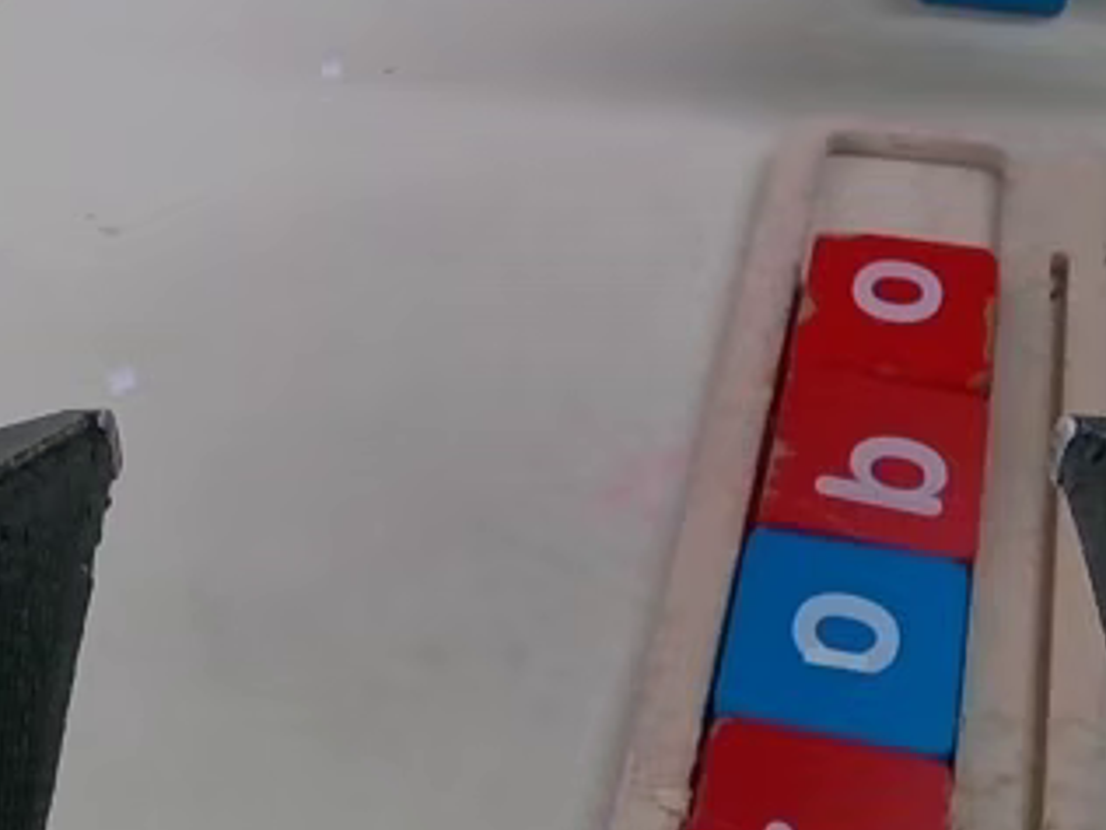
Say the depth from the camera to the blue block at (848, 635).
18.2 centimeters.
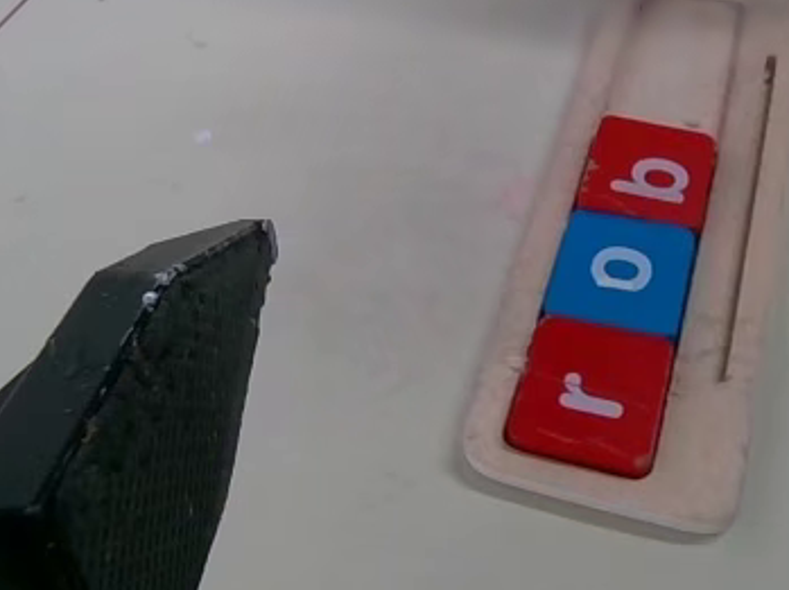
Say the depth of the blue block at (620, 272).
20.3 centimeters.
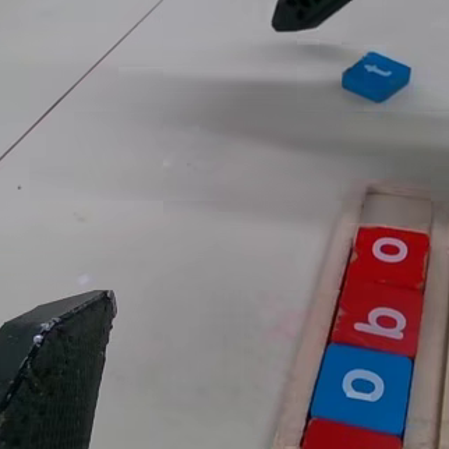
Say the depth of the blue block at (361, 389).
18.3 centimeters.
